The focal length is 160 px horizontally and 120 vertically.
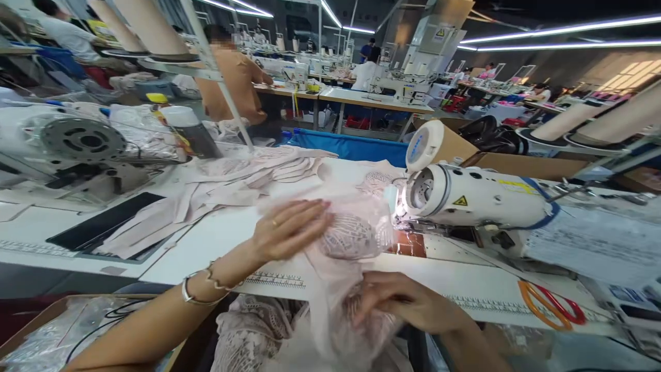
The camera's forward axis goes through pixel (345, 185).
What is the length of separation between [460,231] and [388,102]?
158.4 cm

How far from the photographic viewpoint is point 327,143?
0.837 m

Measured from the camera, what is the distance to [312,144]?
834 mm

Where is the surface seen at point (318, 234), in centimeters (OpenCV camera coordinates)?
(-3.1, 7.6, 19.0)

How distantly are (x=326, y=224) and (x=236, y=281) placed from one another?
0.172 metres

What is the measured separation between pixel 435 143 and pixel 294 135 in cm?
71.1

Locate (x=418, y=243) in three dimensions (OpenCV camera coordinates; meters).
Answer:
(0.176, 0.186, 0.394)

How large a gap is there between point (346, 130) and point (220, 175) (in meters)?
2.021

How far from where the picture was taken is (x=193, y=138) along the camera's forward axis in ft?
1.436

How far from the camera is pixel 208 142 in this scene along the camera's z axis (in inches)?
18.48

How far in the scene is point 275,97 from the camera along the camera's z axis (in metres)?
1.507

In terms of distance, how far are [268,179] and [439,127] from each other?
1.461 feet

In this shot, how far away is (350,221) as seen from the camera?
0.221 metres

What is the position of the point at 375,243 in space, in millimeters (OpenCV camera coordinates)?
(41, 108, 229)

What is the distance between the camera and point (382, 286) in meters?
0.193

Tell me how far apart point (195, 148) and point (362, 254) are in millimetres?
577

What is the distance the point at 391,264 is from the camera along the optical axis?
0.348 meters

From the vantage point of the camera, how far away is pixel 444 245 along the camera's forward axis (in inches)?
15.75
